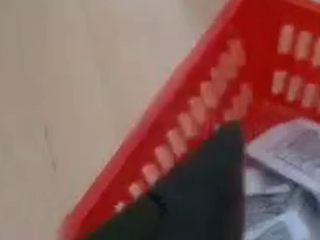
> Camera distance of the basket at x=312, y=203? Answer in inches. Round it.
8 inches
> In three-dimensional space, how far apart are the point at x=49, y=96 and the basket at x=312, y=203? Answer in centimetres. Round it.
13 centimetres
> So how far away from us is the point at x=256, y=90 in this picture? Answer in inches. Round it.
9 inches
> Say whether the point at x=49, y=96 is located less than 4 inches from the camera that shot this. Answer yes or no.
No
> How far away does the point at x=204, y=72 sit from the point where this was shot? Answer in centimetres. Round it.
19 centimetres
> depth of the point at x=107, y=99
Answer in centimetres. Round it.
25 centimetres
